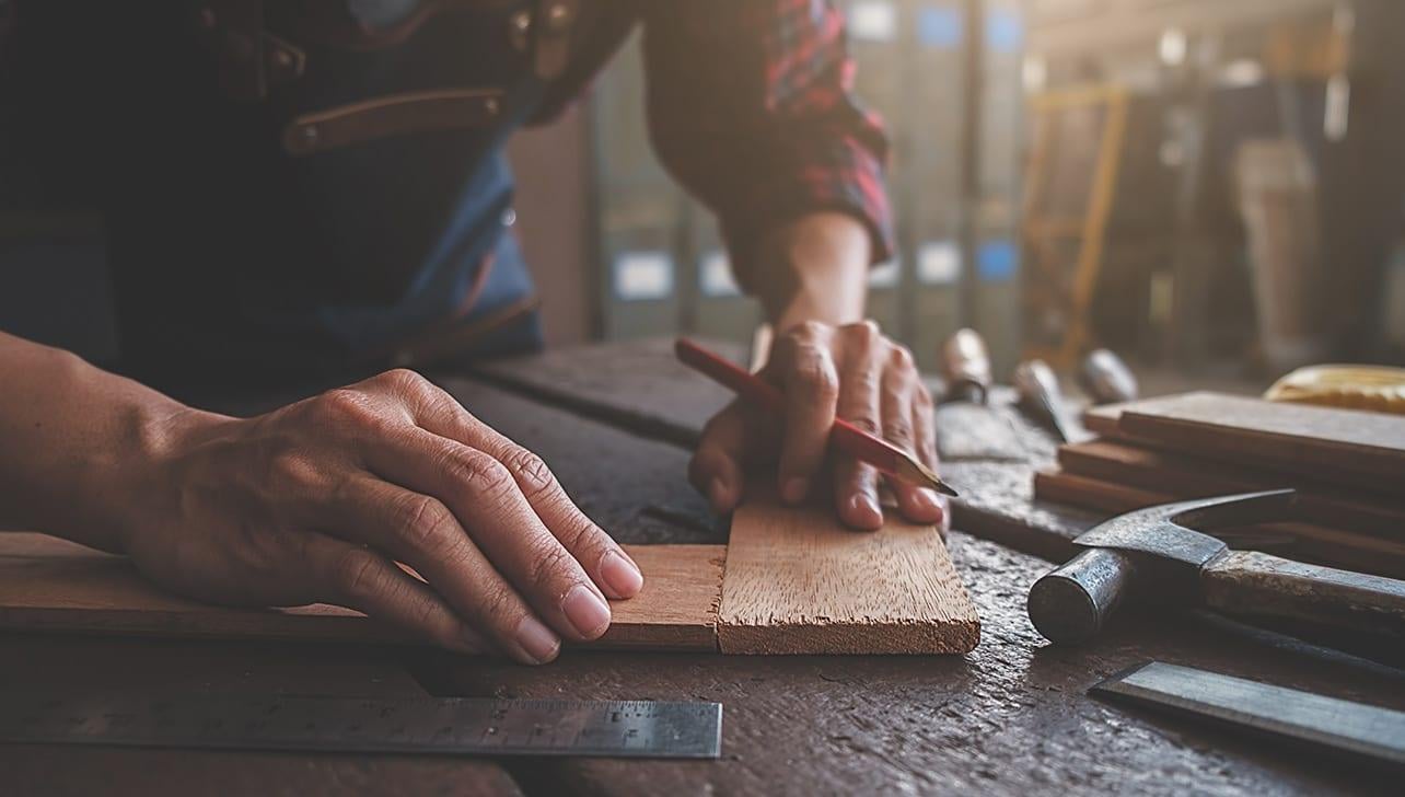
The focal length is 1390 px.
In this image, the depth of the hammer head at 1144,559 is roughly 0.538m.
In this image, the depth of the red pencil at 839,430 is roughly 0.665m.
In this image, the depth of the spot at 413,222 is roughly 0.991m.
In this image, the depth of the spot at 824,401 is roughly 0.670m.
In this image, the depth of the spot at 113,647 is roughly 0.533m.
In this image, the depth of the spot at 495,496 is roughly 0.531m.
